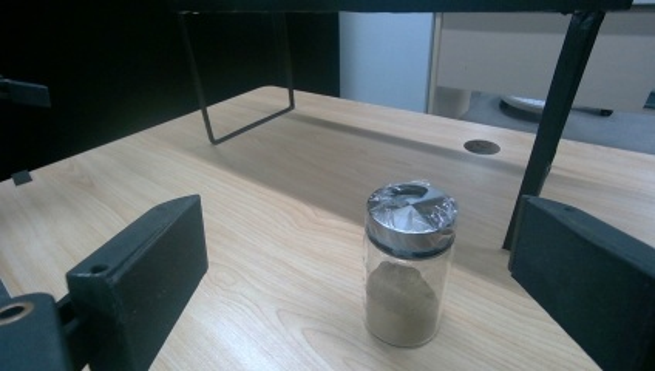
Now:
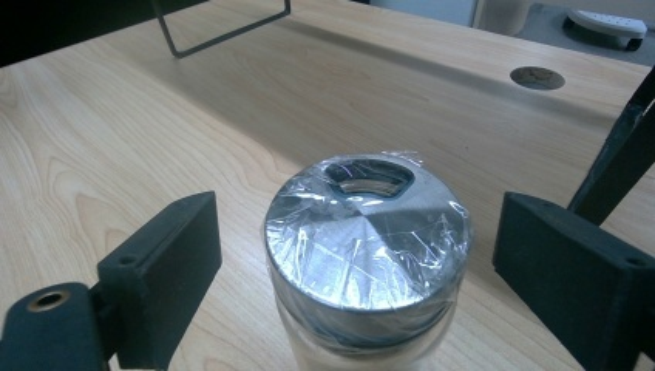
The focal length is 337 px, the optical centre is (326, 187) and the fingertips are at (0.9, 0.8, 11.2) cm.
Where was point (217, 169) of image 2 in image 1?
[272, 219]
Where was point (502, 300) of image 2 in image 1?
[483, 278]
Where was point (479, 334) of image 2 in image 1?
[469, 296]
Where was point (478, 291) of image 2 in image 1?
[463, 273]
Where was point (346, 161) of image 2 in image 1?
[397, 185]
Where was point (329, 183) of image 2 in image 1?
[391, 194]
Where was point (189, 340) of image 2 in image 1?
[287, 320]
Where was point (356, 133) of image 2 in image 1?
[366, 189]
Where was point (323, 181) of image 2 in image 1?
[388, 194]
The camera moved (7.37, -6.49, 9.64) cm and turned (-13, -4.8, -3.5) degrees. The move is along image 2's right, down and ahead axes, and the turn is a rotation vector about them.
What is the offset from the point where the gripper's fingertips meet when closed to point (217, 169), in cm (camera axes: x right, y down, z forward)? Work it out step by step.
In image 1: (272, 219)
Lens distortion: small
Corrected for the turn = (272, 219) rotated by (13, 4.8, 3.5) degrees = (301, 140)
Shift in x = 301 - 217 = 84 px
Pixels from centre = 301 - 326 = -25 px
Depth = (focal length · move right - pixels from centre · move ahead) / shift = (337 · 7.37 - (-25) · 9.64) / 84 = (2483.69 - (-241)) / 84 = 2724.69 / 84 = 32.4 cm
Right of the camera = (x - centre x) · depth / focal length = (217 - 326) · 32.4 / 337 = -10.5 cm
Down from the camera = (y - centre y) · depth / focal length = (169 - 187) · 32.4 / 337 = -1.7 cm
Offset = (right, down, depth) - fingertips = (-10.5, -1.7, 32.4) - (0.9, 0.8, 11.2) = (-11.4, -2.5, 21.2) cm
Between the fingers? no
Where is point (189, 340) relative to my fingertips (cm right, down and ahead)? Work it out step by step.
In image 1: (287, 320)
Lens distortion: small
Corrected for the turn = (287, 320) rotated by (13, 4.8, 3.5) degrees = (312, 235)
Shift in x = 312 - 189 = 123 px
Pixels from centre = 312 - 326 = -14 px
Depth = (focal length · move right - pixels from centre · move ahead) / shift = (337 · 7.37 - (-14) · 9.64) / 123 = (2483.69 - (-134.96)) / 123 = 2618.65 / 123 = 21.3 cm
Right of the camera ≈ -8.8 cm
Down from the camera ≈ 9.8 cm
Offset = (right, down, depth) - fingertips = (-8.8, 9.8, 21.3) - (0.9, 0.8, 11.2) = (-9.7, 9.0, 10.1) cm
Between the fingers? no
